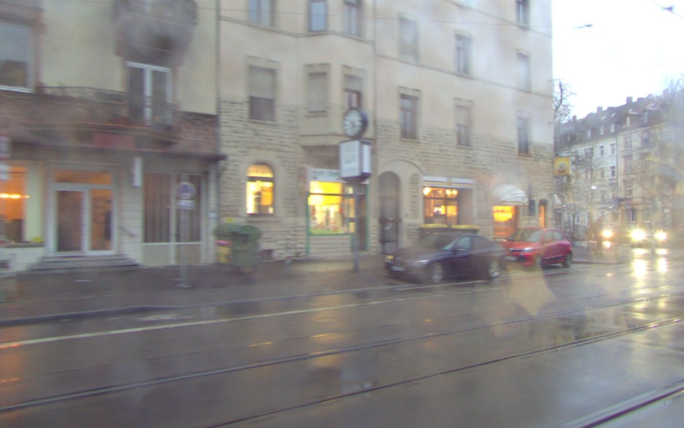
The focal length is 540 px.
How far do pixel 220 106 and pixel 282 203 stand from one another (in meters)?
4.20

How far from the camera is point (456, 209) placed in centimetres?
2801

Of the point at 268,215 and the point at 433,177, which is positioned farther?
the point at 433,177

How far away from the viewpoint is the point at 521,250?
789 inches

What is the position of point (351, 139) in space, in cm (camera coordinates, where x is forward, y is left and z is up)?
(1721, -28, 229)

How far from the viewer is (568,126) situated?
46647 millimetres

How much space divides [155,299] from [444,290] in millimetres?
6280

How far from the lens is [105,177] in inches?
760

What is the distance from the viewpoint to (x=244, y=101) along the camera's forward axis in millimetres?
19721

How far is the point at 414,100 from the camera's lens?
2523 centimetres

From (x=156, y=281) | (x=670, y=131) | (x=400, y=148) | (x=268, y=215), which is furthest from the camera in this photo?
(x=670, y=131)

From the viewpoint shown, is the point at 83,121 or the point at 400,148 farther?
the point at 400,148

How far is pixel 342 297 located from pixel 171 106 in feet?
32.1

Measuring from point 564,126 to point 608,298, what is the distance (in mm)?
39978

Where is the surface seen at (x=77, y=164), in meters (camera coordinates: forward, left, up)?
(16.77, 8.40, 1.53)

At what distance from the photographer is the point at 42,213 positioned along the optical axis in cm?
1595

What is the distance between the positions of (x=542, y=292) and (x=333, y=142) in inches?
448

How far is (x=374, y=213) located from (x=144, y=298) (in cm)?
1372

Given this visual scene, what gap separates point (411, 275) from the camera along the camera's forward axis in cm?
1620

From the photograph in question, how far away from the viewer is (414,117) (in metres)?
25.3

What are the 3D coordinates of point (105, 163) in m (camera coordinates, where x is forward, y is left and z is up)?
(17.26, 7.73, 1.58)

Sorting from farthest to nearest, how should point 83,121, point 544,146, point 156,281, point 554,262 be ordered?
point 544,146 > point 554,262 > point 83,121 > point 156,281

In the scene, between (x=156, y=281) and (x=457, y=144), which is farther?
(x=457, y=144)
